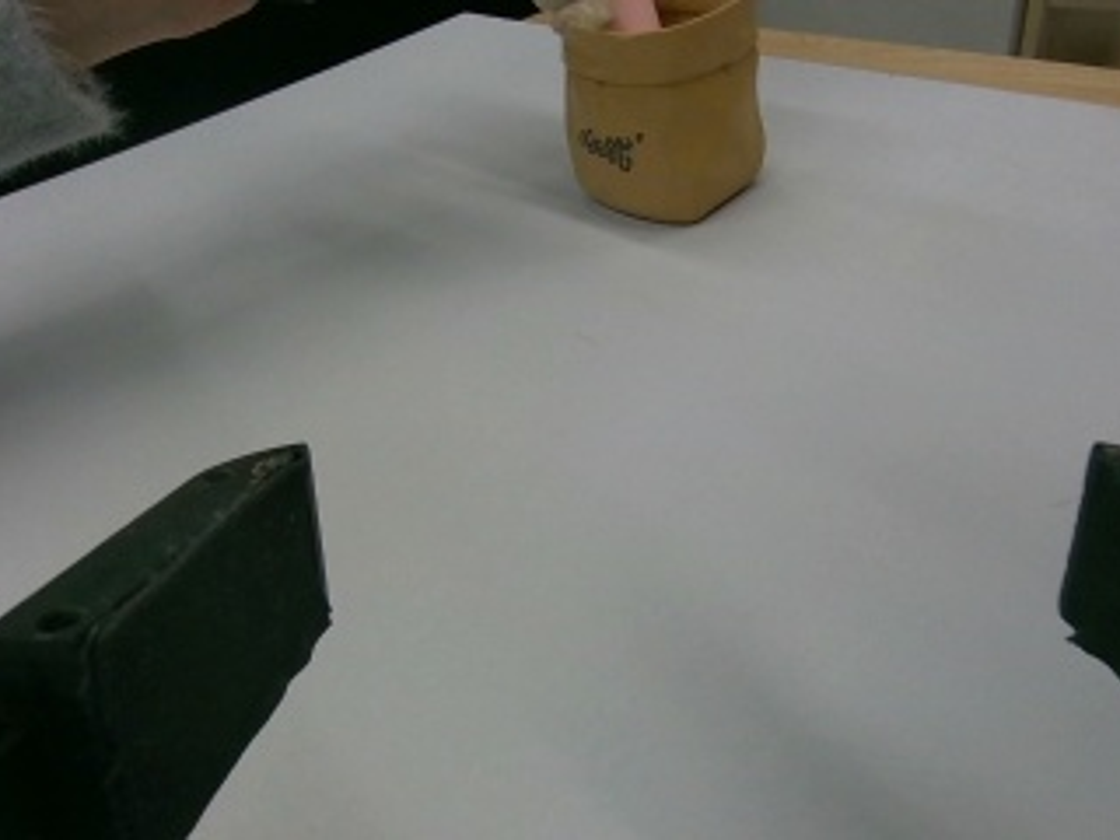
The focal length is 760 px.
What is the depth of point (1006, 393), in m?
0.212
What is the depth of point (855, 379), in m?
0.226
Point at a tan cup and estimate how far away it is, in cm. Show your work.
Pixel: (666, 141)
Opposite edges: (567, 120), (756, 105)
Size in the image = √((756 - 567)² + (120 - 105)²) = 190 px
Physical size ≈ 7.5 cm
Depth = focal length · physical size / size in the image = 760 · 7.5 / 190 = 30.0 cm
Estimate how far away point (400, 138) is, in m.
0.447
